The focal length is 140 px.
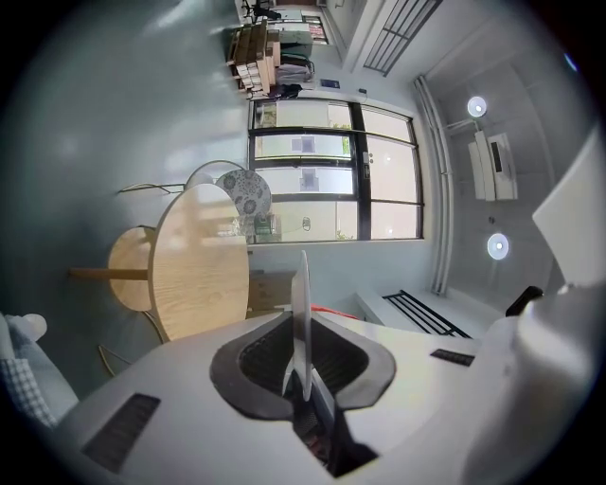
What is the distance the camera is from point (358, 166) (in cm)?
280.9

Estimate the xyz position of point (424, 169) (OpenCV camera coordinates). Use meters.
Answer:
(3.174, -1.876, 2.727)

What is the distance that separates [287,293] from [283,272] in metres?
0.392

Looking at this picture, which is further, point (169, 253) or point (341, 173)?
point (341, 173)

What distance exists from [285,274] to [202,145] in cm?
222.4

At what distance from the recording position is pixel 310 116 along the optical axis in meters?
2.636

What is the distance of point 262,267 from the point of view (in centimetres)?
269.1

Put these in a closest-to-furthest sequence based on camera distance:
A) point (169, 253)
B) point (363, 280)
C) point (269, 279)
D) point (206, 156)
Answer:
point (169, 253) → point (206, 156) → point (269, 279) → point (363, 280)

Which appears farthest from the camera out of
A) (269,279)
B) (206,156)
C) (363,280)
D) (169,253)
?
(363,280)

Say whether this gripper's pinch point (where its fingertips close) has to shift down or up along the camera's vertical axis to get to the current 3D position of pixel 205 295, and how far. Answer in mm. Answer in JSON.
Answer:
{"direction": "down", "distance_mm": 84}

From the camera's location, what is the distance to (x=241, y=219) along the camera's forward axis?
0.548 metres

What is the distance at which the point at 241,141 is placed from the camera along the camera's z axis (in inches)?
90.56

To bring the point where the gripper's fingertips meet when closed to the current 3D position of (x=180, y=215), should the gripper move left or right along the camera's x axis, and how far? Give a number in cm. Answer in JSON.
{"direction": "left", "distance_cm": 25.5}

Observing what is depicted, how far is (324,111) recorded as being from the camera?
103.43 inches

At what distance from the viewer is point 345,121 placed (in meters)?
2.689

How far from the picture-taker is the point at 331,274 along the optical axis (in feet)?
9.072

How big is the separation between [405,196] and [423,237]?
1.184 metres

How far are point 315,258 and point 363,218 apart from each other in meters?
1.384

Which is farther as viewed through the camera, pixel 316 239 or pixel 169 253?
pixel 316 239

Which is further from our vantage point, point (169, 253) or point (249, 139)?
point (249, 139)

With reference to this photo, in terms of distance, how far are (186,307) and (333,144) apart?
3556 mm

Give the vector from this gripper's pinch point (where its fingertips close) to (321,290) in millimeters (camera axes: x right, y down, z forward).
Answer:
(420, 916, 2678)

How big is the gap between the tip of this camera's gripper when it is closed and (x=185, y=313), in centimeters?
28.7

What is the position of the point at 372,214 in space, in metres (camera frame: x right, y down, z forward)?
(1.621, -0.626, 2.977)

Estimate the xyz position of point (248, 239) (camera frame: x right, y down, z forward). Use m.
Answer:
(-1.090, -0.068, 2.917)

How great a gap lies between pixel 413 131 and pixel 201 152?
16.021 ft

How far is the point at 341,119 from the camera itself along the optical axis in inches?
105.46
